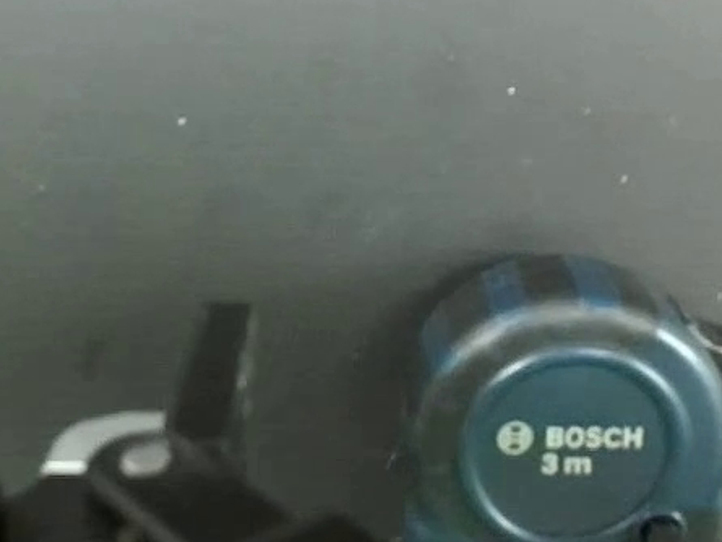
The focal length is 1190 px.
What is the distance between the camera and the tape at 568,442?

21.7cm

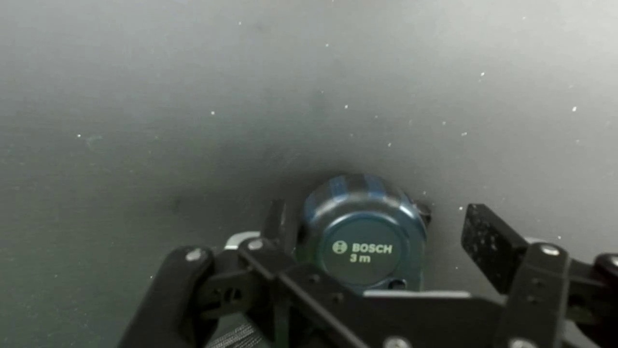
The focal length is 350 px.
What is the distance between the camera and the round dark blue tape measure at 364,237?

15.5cm

